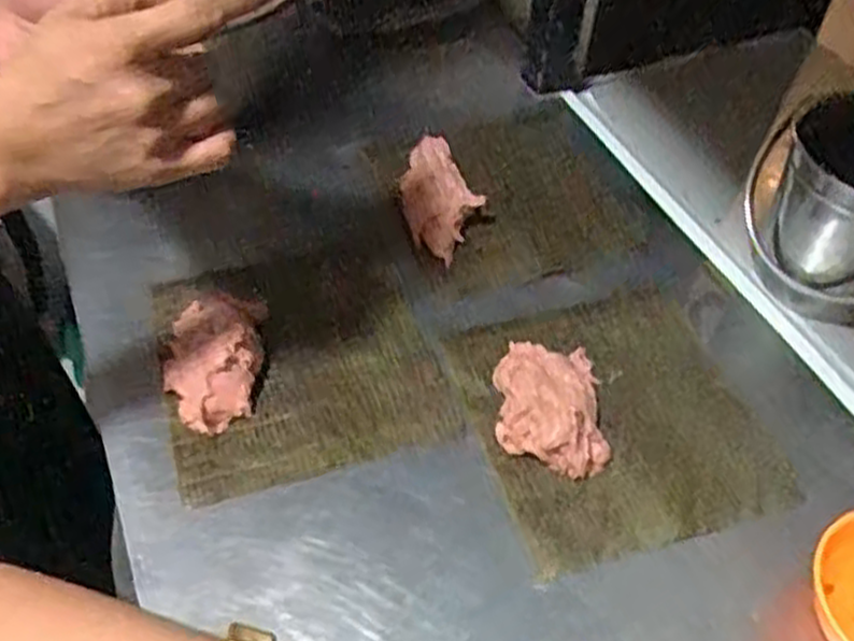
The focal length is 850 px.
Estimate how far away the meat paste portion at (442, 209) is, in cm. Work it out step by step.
Edges: (425, 135), (448, 267)
True size ≈ 11.0 cm
Size in the image = √((448 - 425)² + (267 - 135)²) = 134 px
Distance from the camera = focal length × true size / size in the image = 850 × 11.0 / 134 = 69.8 cm
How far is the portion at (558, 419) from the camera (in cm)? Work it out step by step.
Edges: (580, 346), (580, 479)
True size ≈ 8.9 cm
Size in the image = 479 - 346 = 133 px
Distance from the camera = focal length × true size / size in the image = 850 × 8.9 / 133 = 56.9 cm
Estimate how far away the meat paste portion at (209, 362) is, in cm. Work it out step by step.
Edges: (215, 289), (215, 435)
True size ≈ 10.0 cm
Size in the image = 435 - 289 = 146 px
Distance from the camera = focal length × true size / size in the image = 850 × 10.0 / 146 = 58.2 cm
